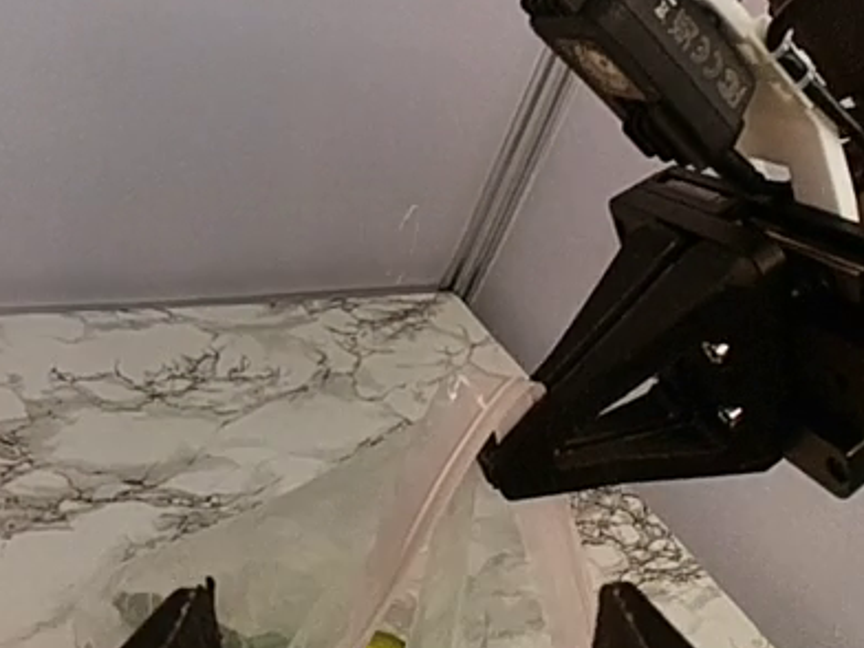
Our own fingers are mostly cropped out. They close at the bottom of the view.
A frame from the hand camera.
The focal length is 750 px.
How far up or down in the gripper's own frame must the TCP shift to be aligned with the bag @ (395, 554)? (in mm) down by 53 mm
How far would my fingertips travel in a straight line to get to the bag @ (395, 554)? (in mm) 79 mm
